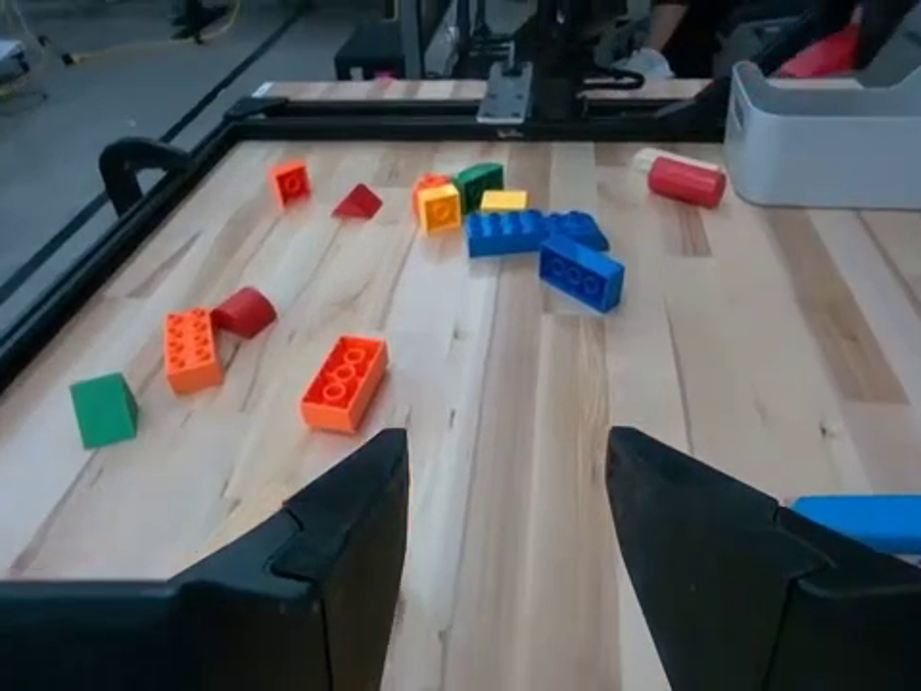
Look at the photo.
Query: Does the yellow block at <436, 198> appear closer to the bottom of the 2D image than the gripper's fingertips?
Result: no
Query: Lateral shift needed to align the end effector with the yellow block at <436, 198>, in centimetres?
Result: left by 2.2
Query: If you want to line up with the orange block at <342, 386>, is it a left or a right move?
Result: left
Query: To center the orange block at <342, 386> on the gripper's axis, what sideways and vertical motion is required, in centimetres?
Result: left by 7.5; down by 9.1
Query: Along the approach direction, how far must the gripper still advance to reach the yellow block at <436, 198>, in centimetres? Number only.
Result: 44.3
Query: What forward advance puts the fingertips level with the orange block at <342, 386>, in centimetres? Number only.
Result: 24.6
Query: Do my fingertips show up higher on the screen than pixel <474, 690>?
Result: yes
